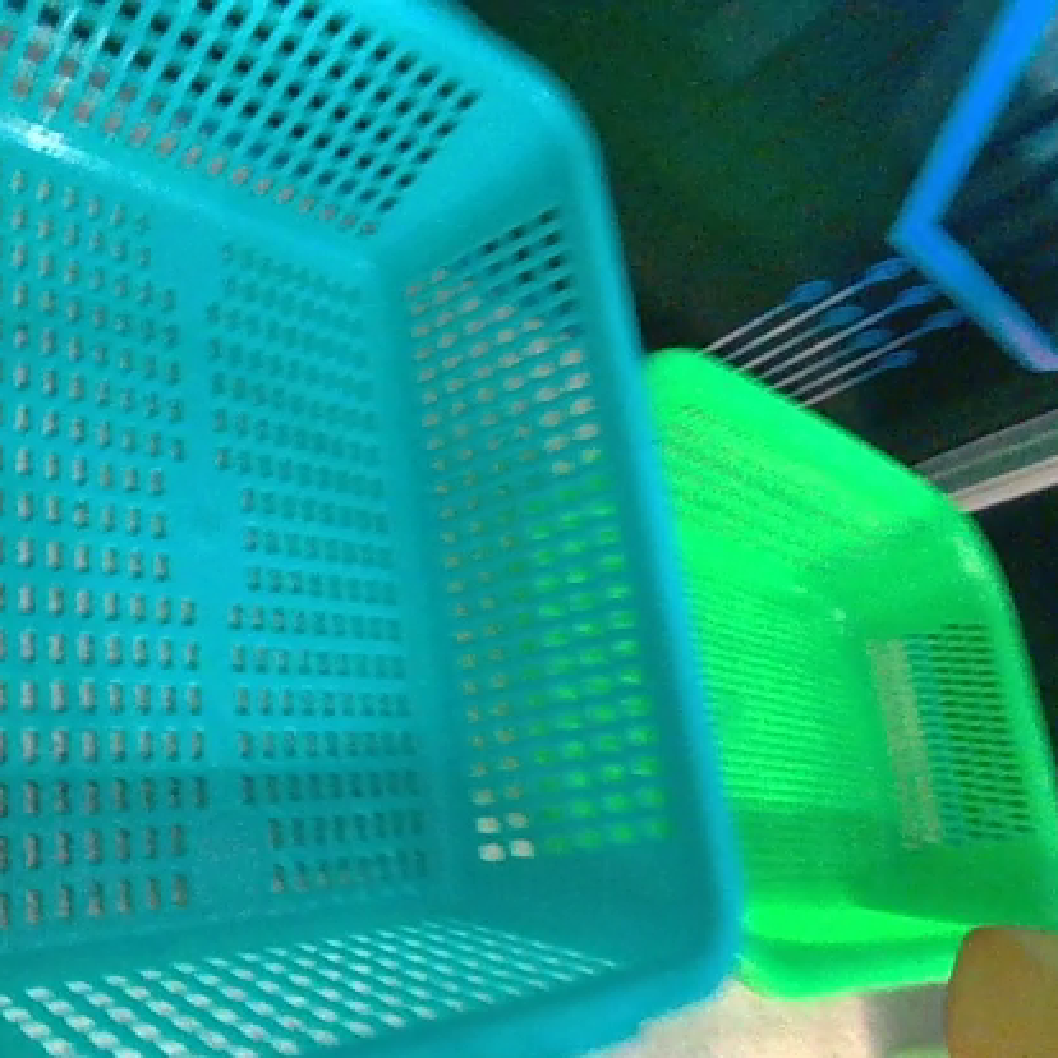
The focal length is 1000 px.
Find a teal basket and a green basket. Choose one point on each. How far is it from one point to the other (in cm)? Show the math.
Teal basket: pixel (274, 734), depth ≈ 34.5 cm
Green basket: pixel (888, 767), depth ≈ 62.8 cm
Difference in the image plane ≈ 34.7 cm
Depth difference = 62.8 − 34.5 = 28.3 cm
Total distance = √(difference in the image plane² + depth difference²) = √(34.7² + 28.3²) = 44.8 cm
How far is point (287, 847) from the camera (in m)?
0.336
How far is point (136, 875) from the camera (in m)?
0.300
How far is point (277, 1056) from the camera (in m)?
0.219
